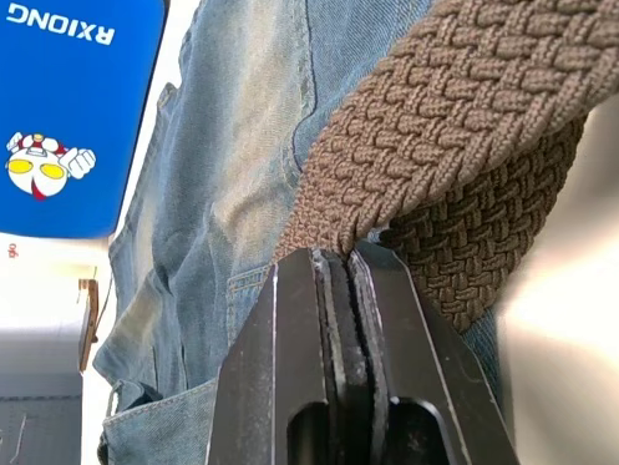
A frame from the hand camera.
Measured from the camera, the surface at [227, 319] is 259 millimetres away.
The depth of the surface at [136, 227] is 573 millimetres.
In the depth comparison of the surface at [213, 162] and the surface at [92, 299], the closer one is the surface at [213, 162].
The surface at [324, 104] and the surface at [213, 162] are 128 millimetres apart.
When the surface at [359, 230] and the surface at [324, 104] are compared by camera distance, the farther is the surface at [324, 104].
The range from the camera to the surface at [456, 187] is 78 millimetres.
